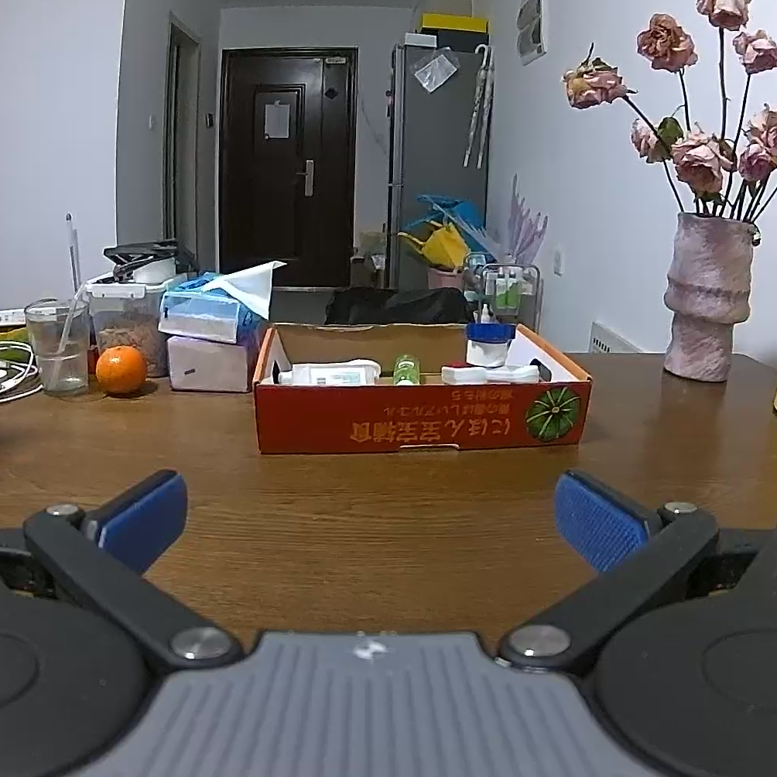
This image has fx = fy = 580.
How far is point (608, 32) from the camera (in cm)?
156.0
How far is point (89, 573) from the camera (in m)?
0.071
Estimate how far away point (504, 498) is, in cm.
46.8
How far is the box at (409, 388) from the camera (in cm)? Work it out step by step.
Physical size ≈ 32.4 cm
Opposite edges: (255, 388), (590, 388)
Size in pixels = 590 - 255 = 335 px
Distance = focal length × physical size / size in pixels = 580 × 32.4 / 335 = 56.1 cm
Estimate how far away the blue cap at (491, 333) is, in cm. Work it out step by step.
Physical size ≈ 5.3 cm
Opposite edges: (467, 333), (515, 333)
Size in pixels = 515 - 467 = 48 px
Distance = focal length × physical size / size in pixels = 580 × 5.3 / 48 = 64.0 cm
